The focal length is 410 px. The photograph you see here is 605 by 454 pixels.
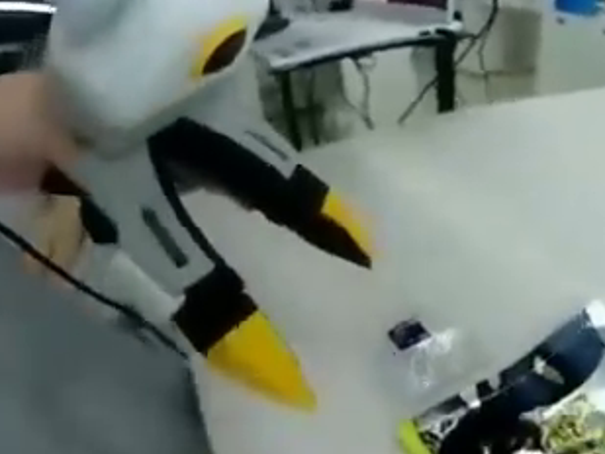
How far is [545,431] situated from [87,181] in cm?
23.9

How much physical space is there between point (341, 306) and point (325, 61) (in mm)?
331

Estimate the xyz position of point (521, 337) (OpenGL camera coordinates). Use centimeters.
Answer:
(13.3, -6.6, -22.2)

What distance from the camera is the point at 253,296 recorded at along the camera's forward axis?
1.027 ft

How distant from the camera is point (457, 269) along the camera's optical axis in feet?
0.947

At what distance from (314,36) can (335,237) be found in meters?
0.477

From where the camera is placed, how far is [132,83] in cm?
12.8

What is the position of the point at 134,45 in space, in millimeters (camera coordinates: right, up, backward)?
(-59, 62, -123)

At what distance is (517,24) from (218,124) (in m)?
3.327

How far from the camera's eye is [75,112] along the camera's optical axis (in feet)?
0.435

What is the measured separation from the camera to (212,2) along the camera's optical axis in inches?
5.00

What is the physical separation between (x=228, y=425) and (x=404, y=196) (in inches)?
10.45

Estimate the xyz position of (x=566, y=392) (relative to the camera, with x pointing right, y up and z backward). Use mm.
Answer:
(141, -87, -177)

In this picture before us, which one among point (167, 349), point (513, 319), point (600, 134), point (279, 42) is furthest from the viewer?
point (279, 42)

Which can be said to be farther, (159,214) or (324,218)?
(324,218)

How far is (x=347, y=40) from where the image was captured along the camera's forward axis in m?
0.513

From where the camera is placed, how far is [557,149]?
1.402 ft

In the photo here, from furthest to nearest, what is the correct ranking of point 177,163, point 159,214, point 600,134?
point 600,134, point 177,163, point 159,214

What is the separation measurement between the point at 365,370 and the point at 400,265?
10.1cm

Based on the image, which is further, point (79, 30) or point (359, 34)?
point (359, 34)

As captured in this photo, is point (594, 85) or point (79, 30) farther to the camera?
point (594, 85)

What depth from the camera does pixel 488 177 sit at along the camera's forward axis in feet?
1.297

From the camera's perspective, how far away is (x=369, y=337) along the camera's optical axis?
25.3cm
